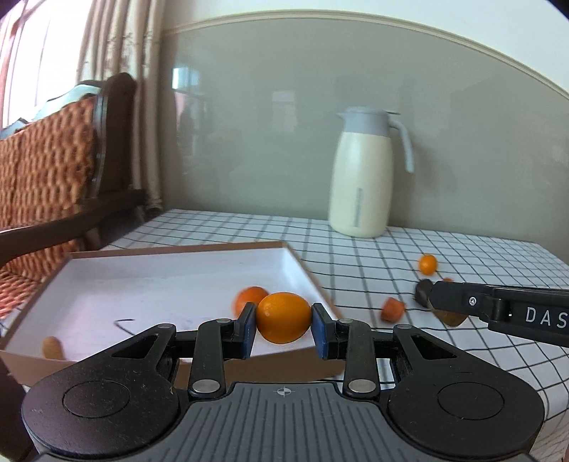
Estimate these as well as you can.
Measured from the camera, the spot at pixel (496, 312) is three inches away.
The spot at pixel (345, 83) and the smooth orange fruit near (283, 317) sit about twenty-five inches from each other.
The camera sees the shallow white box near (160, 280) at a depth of thirteen inches.
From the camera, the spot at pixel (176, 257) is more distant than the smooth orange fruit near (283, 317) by nine inches.
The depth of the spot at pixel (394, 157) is twenty-four inches.
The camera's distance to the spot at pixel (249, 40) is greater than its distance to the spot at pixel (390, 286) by seven inches.
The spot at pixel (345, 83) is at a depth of twenty-two inches.
